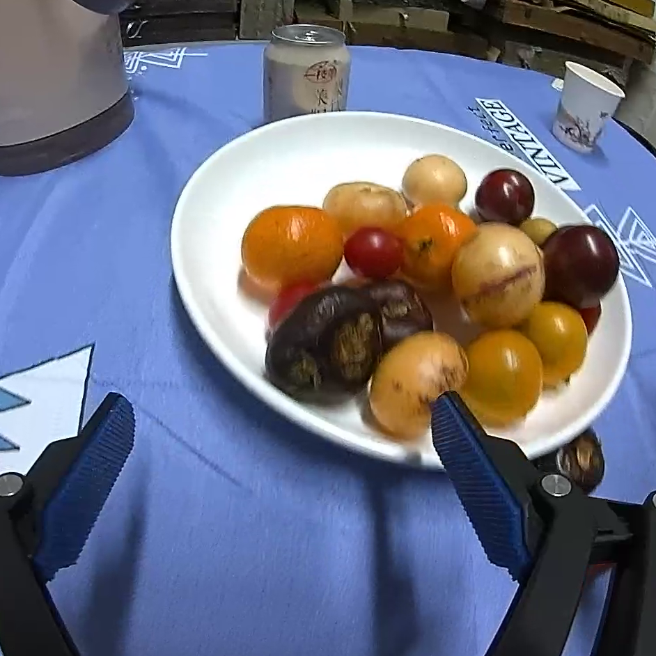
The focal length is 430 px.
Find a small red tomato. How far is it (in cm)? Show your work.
Position in the image: (372, 252)
Opposite edges: (345, 243), (402, 262)
Span in the image = √((402 − 345)² + (262 − 243)²) = 60 px
Real span ≈ 2.8 cm
Depth = focal length × real span ÷ span in the image = 430 × 2.8 ÷ 60 = 20.1 cm
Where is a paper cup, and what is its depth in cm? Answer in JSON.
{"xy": [589, 98], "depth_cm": 32.4}
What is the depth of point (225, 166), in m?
0.248
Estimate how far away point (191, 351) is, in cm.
19.8
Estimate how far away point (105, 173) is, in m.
0.301
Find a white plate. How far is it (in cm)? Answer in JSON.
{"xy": [291, 161], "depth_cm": 27.8}
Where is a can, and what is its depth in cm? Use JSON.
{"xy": [307, 60], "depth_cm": 26.6}
